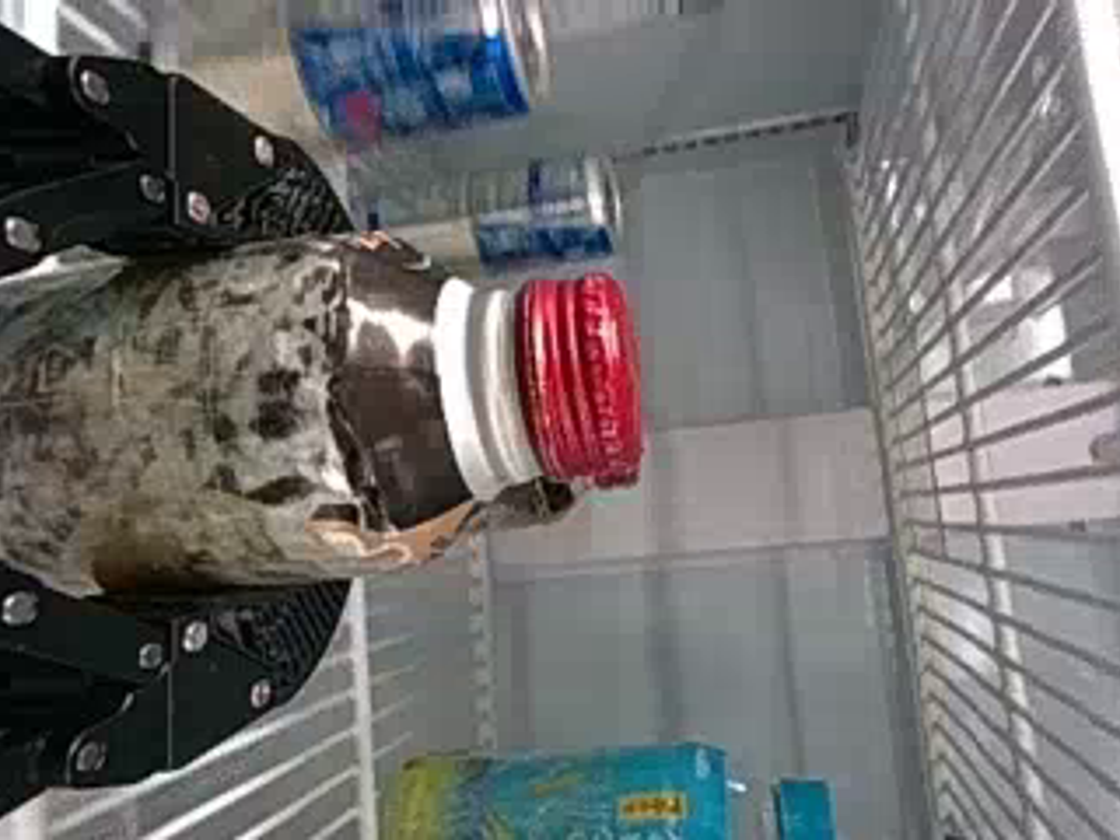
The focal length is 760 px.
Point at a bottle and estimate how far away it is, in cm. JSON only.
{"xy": [271, 411], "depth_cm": 12.3}
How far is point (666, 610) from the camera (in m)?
0.514
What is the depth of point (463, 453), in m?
0.133
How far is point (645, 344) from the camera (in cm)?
53.6
